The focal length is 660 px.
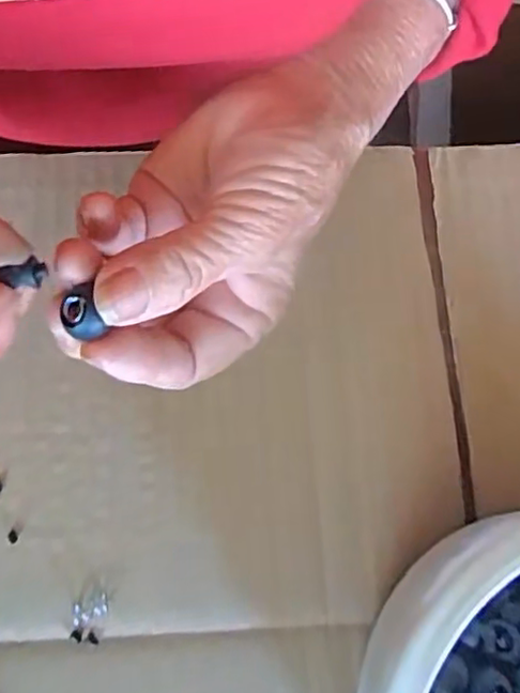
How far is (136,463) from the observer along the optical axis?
276 mm

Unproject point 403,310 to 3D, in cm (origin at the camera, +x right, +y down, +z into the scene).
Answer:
(6.2, -1.8, 29.8)

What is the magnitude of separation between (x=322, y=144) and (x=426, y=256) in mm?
106

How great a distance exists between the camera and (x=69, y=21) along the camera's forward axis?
0.193 m

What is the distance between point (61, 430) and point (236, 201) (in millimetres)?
130

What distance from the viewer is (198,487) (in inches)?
10.82

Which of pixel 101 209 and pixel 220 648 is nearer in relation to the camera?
pixel 101 209

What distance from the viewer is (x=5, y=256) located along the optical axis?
0.512 ft

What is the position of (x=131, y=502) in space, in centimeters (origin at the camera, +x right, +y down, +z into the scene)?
(-5.1, 5.7, 27.4)

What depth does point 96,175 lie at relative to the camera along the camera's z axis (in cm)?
28.6

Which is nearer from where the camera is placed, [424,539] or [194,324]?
[194,324]

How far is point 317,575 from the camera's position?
0.283 m

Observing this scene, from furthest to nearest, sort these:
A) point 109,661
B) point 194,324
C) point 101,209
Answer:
point 109,661, point 194,324, point 101,209

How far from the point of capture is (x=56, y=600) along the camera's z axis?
27.0 cm

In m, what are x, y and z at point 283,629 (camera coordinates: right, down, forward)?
(0.007, 0.102, 0.282)

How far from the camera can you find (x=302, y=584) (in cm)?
28.2

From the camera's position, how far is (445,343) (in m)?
0.298

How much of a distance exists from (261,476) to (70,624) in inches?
3.48

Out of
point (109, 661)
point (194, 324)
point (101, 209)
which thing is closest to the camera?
point (101, 209)

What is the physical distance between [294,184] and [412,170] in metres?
0.115

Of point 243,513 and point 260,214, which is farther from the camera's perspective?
point 243,513

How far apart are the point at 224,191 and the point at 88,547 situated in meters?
0.151

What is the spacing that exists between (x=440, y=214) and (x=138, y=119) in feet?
0.469
